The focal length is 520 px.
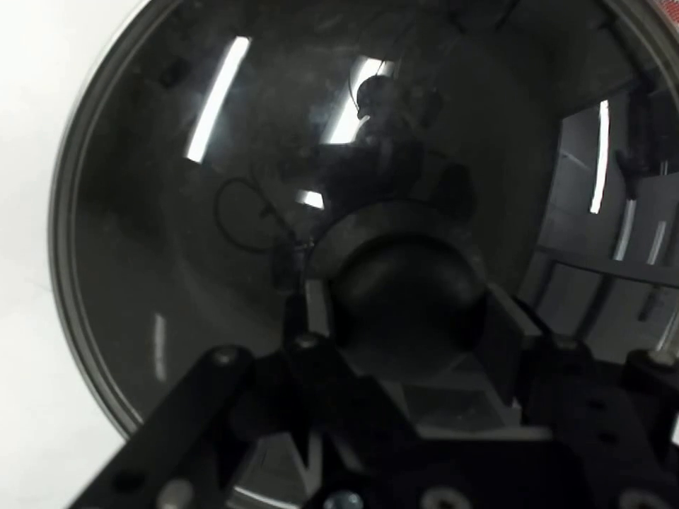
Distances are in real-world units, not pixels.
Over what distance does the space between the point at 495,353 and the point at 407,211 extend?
0.169ft

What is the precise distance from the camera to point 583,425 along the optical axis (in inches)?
3.74

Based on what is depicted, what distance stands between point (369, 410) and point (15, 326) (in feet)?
1.002

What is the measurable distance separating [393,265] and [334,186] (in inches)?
2.42

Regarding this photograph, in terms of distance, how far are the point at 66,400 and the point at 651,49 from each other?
0.365 meters

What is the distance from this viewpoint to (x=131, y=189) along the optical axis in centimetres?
19.9

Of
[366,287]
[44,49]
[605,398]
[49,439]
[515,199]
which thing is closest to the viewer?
[605,398]

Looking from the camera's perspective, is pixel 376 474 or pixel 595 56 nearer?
pixel 376 474

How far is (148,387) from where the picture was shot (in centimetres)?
20.8

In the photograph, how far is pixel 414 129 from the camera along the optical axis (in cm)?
20.4

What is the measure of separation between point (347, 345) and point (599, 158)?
0.127 meters

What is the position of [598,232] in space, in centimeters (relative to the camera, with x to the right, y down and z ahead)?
(10.2, -0.9, 21.3)

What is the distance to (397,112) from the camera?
0.662ft

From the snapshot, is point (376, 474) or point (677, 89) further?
point (677, 89)

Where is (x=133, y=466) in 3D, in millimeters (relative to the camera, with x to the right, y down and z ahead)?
(-34, 35, 84)

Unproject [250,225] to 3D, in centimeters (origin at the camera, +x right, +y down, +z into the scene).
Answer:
(-3.6, -1.2, 20.8)

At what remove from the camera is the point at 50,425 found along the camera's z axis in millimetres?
337

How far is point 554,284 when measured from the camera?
221mm

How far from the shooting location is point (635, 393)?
0.397 ft

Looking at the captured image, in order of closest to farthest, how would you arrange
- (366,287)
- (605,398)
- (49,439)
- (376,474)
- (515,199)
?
(376,474)
(605,398)
(366,287)
(515,199)
(49,439)

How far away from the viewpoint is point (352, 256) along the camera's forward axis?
0.518 feet

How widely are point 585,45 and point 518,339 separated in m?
0.120

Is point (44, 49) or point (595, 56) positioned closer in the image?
point (595, 56)
